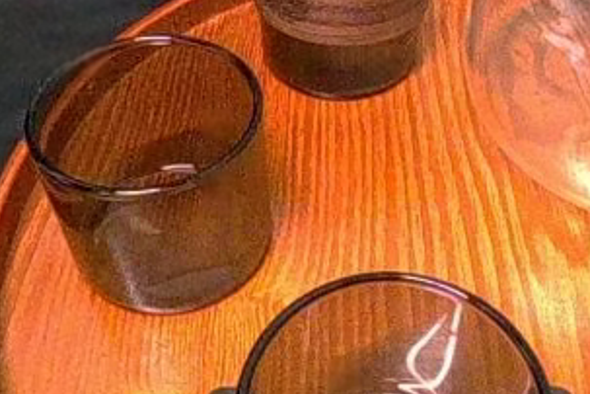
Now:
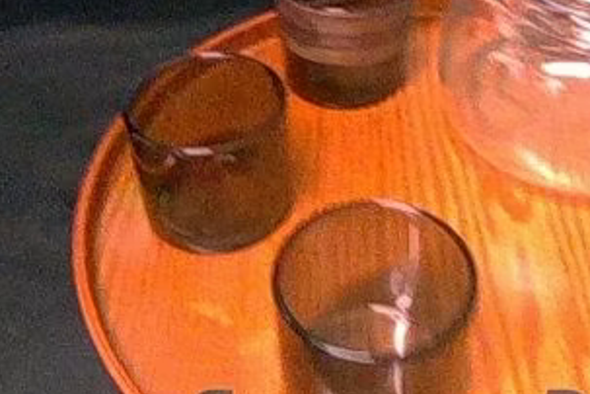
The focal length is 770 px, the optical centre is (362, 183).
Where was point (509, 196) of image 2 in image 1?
[560, 225]
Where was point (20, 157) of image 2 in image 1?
out of view
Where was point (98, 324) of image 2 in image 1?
out of view
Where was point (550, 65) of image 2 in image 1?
out of view
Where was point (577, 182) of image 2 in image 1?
out of view
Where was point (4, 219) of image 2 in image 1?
out of view
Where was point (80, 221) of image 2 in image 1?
out of view
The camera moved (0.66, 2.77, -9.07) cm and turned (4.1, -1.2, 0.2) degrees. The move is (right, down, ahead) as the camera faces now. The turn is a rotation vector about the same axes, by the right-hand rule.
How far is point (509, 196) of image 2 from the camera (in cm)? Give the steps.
Same point in image 1: (560, 225)
Lens distortion: small
With the camera's turn undone = (560, 225) rotated by (-4.1, 1.2, -0.2) degrees = (579, 280)
Shift in y = 280 − 196 = 84 px
Pixels from centre = 280 − 183 = 97 px
Depth = (focal length × move down − pixels from centre × move ahead) ÷ shift = (770 × 2.77 − 97 × (-9.07)) ÷ 84 = (2132.9 − (-879.79)) ÷ 84 = 3012.69 ÷ 84 = 35.9 cm
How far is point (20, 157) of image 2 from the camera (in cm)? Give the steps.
Same point in image 1: out of view, so can't triangulate
Depth ≈ 38.0 cm
